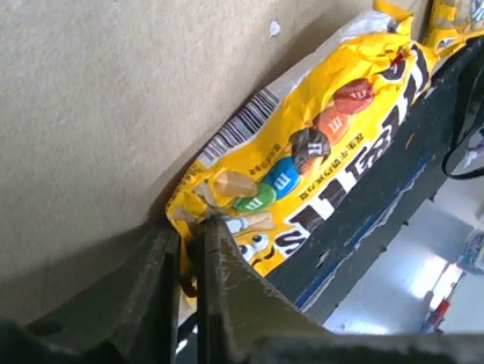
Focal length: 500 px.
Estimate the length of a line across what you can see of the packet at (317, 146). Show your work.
Physical size: about 4.3 cm
Edge pixels: (259, 91), (355, 183)
Size in the image = sqrt((355 - 259)^2 + (183 - 91)^2) = 133 px
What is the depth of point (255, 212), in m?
0.141
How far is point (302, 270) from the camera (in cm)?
24.1
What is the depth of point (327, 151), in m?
0.141
